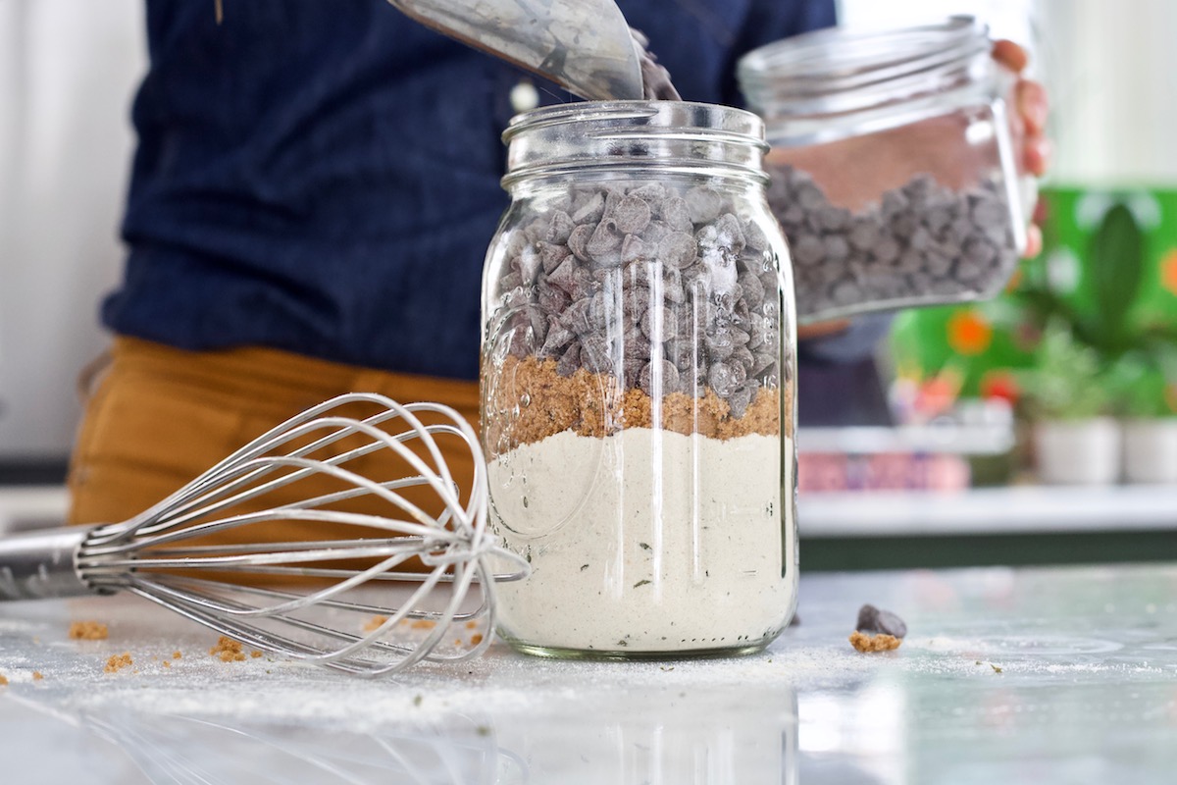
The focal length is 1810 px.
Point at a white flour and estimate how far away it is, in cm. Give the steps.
Pixel: (645, 542)
Edge pixels: (496, 532), (793, 547)
Span in pixels = √((793 − 496)² + (547 − 532)²) = 297 px
Physical span ≈ 9.2 cm
Distance = focal length × physical span ÷ span in pixels = 1810 × 9.2 ÷ 297 = 56.1 cm
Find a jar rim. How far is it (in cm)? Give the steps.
Pixel: (635, 140)
Edge pixels: (502, 140), (764, 137)
Span in pixels = √((764 − 502)² + (140 − 137)²) = 262 px
Physical span ≈ 8.2 cm
Distance = focal length × physical span ÷ span in pixels = 1810 × 8.2 ÷ 262 = 56.6 cm
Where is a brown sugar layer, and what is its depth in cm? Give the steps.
Pixel: (611, 406)
Edge pixels: (488, 401), (790, 415)
Span in pixels = √((790 − 488)² + (415 − 401)²) = 302 px
Physical span ≈ 9.4 cm
Distance = focal length × physical span ÷ span in pixels = 1810 × 9.4 ÷ 302 = 56.3 cm
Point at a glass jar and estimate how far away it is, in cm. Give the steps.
Pixel: (641, 384)
Edge pixels: (632, 101), (651, 656)
Span in pixels = √((651 − 632)² + (656 − 101)²) = 555 px
Physical span ≈ 17.3 cm
Distance = focal length × physical span ÷ span in pixels = 1810 × 17.3 ÷ 555 = 56.4 cm
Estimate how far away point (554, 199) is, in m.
0.58
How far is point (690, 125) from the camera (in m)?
0.57
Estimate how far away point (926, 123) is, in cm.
74.8
